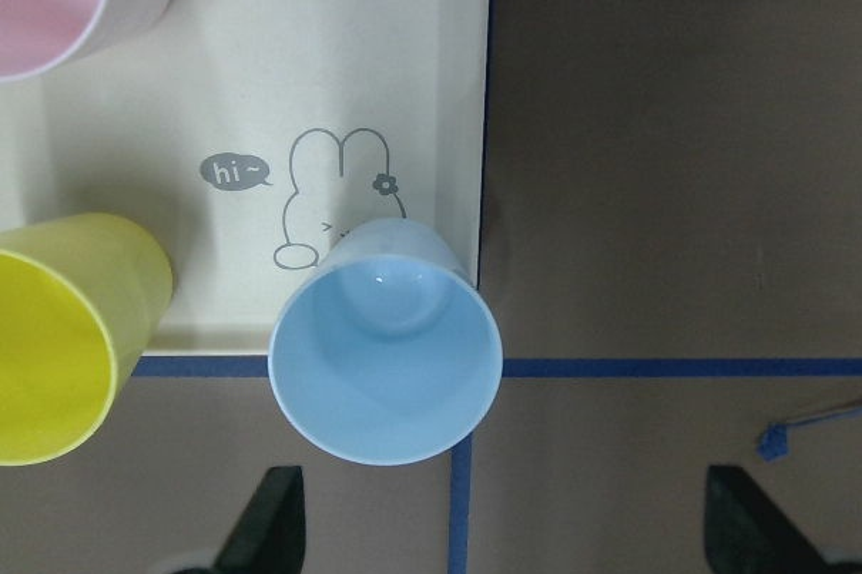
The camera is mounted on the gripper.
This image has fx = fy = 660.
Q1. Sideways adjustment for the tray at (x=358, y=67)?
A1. About 54 mm to the left, I think.

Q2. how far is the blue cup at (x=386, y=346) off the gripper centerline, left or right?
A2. Just about 45 mm to the left.

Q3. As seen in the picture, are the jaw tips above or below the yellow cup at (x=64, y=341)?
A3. In the picture, the jaw tips are below the yellow cup at (x=64, y=341).

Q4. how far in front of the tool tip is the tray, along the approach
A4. 121 mm.

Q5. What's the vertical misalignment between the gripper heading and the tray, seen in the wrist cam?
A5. Jog 115 mm up.

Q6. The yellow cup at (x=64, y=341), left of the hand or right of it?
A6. left

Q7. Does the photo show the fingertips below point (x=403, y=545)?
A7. No.

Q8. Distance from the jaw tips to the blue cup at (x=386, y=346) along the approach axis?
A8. Roughly 128 mm.

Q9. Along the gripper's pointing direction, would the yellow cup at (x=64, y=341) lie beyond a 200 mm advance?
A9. no

